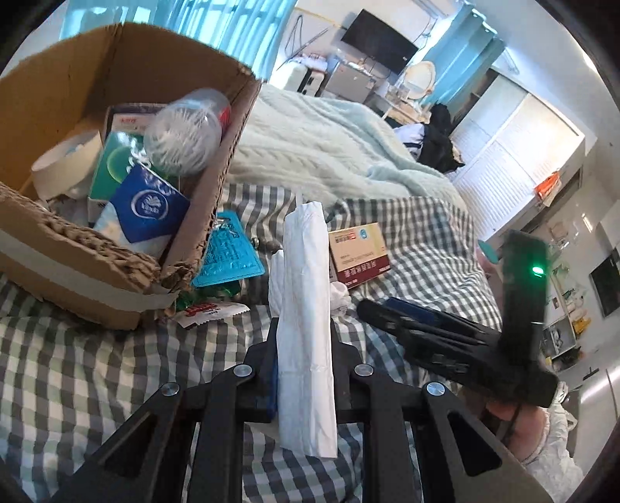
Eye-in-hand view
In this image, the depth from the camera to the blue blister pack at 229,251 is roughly 0.22 m.
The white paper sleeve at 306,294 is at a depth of 0.09 m.
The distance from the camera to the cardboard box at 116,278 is 0.07 m.
